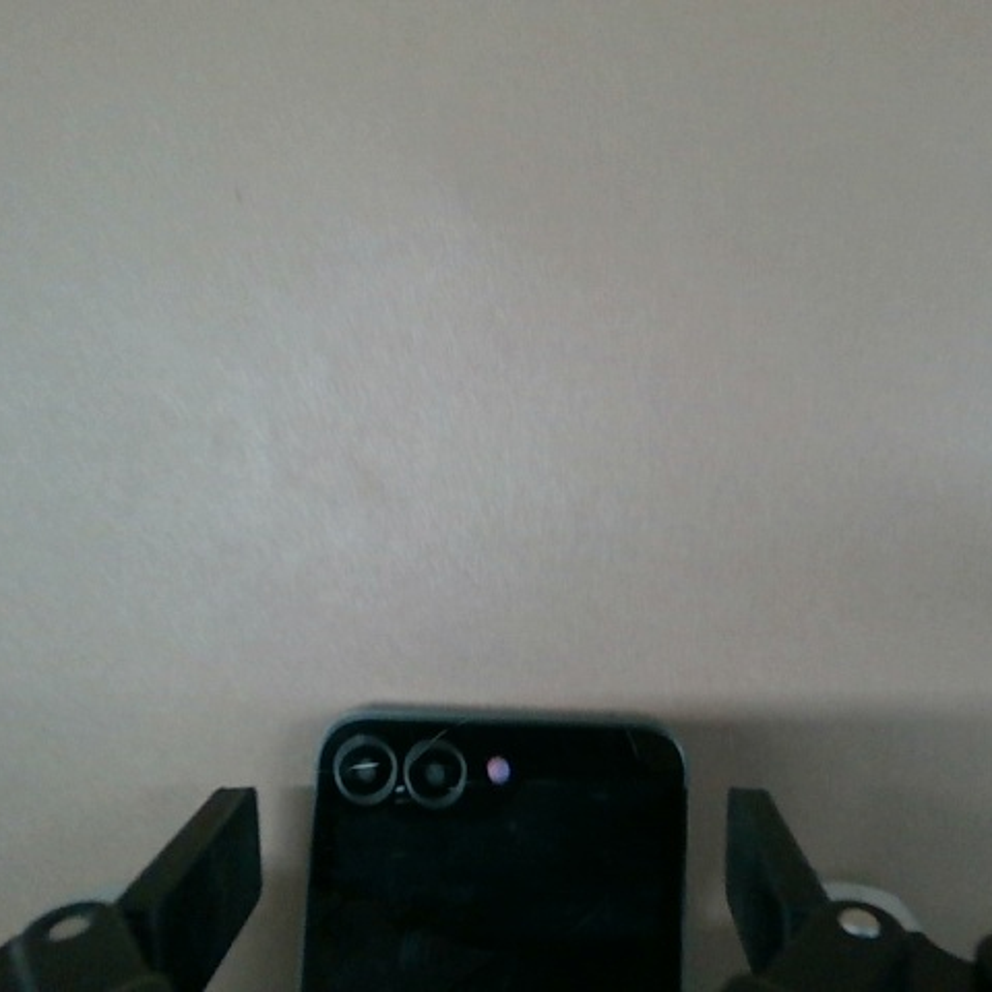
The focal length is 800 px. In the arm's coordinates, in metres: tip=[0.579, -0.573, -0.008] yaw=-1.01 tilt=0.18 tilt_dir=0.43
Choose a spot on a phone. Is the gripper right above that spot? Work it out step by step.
Phone: pixel (499, 852)
Where the gripper would land: (493, 807)
Error right in the image ≈ 0.002 m
Error up in the image ≈ -0.007 m
Image right, in the arm's axes = (cos(yaw), sin(yaw)) = (cos(-1.01), sin(-1.01)) = (0.532, -0.847)
Image up, in the arm's axes = (-sin(yaw), cos(yaw)) = (0.847, 0.532)
Move = error right × image right + error up × image up = 0.002 × (0.532, -0.847) + (-0.007) × (0.847, 0.532) = (-0.005, -0.005) m
New position = tip + move = (0.579, -0.573) + (-0.005, -0.005) = (0.574, -0.578) m
Distance to move = √((-0.005)² + (-0.005)²) = 0.007 m
Lined up (within 0.02 m)? 0.007 < 0.02, so yes
